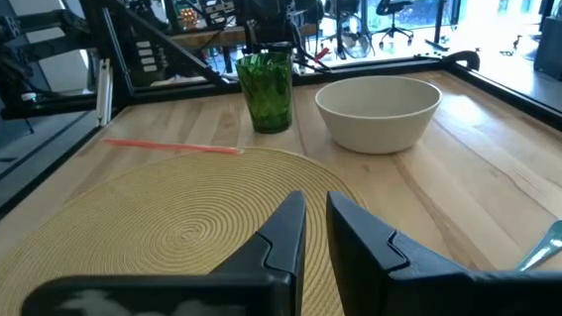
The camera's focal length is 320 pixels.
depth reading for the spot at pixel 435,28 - 3.80 m
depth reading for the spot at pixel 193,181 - 0.41 m
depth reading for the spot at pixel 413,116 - 0.37 m
